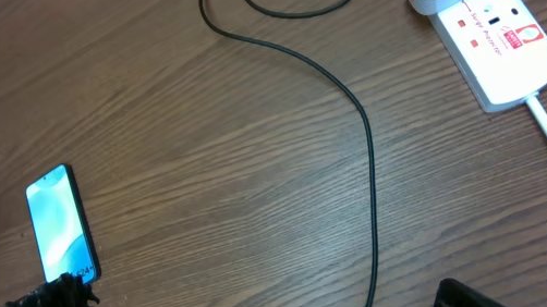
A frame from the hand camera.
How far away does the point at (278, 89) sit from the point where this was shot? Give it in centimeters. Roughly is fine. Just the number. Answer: 39
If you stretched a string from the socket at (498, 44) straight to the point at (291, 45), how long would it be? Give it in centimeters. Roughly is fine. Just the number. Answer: 19
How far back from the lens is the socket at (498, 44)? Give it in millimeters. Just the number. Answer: 306
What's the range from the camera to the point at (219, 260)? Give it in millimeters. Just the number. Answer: 362
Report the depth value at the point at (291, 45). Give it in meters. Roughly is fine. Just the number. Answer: 0.39
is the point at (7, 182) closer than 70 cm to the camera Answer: yes
